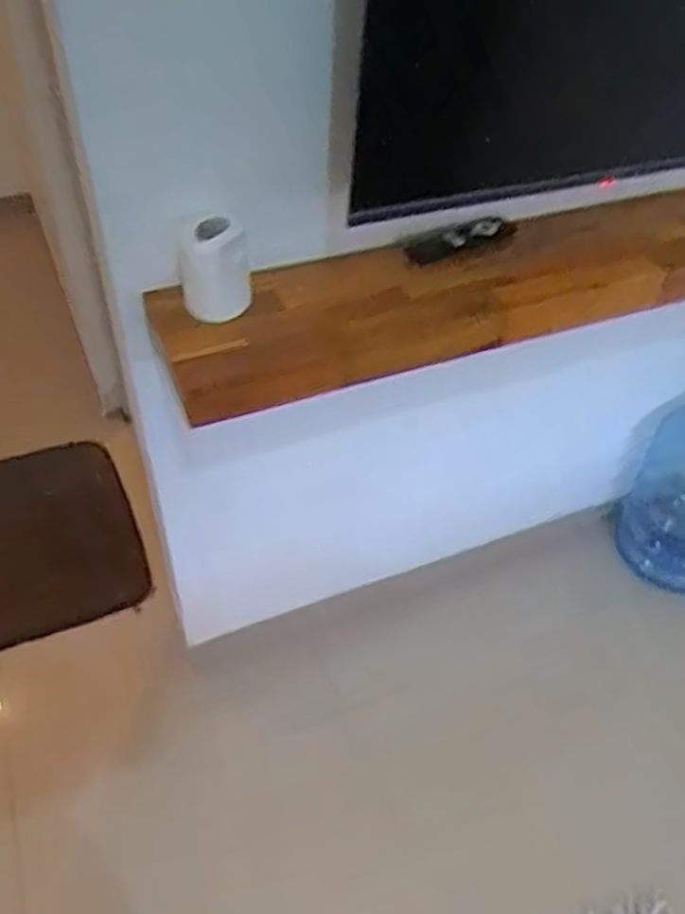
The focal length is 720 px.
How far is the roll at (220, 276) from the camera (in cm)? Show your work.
Edge pixels: (207, 217), (223, 323)
True span ≈ 12.7 cm
Span in the image = sqrt((223 - 207)^2 + (323 - 217)^2) = 107 px
Depth = focal length * true span / span in the image = 720 * 12.7 / 107 = 85.5 cm
